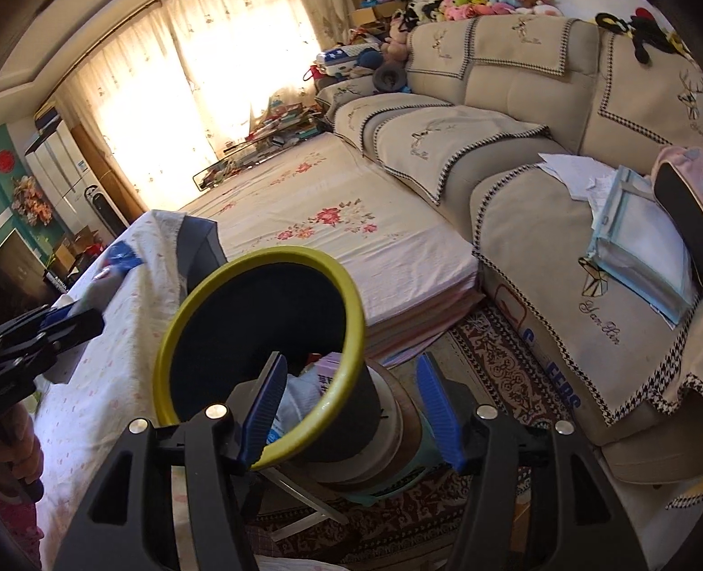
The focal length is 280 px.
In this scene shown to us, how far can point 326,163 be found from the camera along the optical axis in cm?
166.2

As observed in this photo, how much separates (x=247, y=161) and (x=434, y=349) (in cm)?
223.4

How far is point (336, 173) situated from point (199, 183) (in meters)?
1.57

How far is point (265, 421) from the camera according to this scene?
0.267ft

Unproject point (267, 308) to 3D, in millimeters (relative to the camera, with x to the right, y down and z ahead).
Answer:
(-105, 29, 339)

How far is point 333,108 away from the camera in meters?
1.70

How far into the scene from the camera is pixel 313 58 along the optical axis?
1.98 meters

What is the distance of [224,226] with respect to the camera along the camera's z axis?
1518 millimetres

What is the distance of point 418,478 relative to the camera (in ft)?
1.91

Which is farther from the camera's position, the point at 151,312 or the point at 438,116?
the point at 438,116

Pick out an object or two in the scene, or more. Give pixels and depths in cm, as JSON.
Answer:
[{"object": "rug", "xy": [489, 355], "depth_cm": 80.4}, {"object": "bin", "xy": [353, 310], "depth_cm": 21.6}]

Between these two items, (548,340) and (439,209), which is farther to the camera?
(439,209)

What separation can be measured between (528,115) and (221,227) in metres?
1.71

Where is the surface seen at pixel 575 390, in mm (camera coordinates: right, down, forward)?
(567, 262, 491)

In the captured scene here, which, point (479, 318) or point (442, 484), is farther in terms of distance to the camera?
point (479, 318)

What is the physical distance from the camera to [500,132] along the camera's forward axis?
0.74 metres

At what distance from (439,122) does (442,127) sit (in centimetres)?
6.6

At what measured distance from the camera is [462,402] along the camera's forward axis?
0.268 feet
